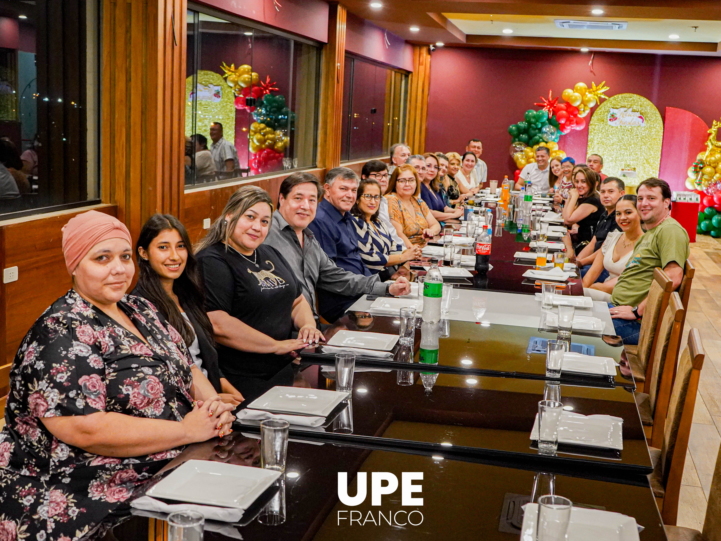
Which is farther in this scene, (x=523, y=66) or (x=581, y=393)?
(x=523, y=66)

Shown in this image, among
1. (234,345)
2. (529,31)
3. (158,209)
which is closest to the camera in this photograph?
(234,345)

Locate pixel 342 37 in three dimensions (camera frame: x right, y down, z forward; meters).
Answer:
(-0.20, -2.66, 8.86)

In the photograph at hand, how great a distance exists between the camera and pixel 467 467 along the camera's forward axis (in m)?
1.72

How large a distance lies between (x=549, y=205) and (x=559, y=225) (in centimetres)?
187

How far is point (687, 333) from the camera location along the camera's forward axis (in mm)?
6172

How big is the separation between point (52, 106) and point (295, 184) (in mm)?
1667

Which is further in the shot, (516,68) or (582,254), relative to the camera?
(516,68)

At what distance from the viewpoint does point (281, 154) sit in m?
7.86

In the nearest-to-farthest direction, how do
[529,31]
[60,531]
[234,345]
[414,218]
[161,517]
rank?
1. [161,517]
2. [60,531]
3. [234,345]
4. [414,218]
5. [529,31]

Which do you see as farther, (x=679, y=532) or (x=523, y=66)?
(x=523, y=66)

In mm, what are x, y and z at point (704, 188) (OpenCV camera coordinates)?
(5514, -1318, 12301)

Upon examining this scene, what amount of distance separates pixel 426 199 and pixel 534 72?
22.5ft

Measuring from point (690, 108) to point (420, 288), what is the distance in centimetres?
1107

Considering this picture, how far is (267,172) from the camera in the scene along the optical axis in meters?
7.55

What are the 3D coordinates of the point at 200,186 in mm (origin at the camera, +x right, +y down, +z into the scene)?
(-1233, -645, 6019)

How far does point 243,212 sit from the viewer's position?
2937mm

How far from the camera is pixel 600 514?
4.92ft

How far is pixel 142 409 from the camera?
194 cm

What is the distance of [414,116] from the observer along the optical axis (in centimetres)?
1361

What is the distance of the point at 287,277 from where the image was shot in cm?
316

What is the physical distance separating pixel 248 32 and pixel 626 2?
3.96m

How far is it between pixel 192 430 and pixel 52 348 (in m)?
0.37
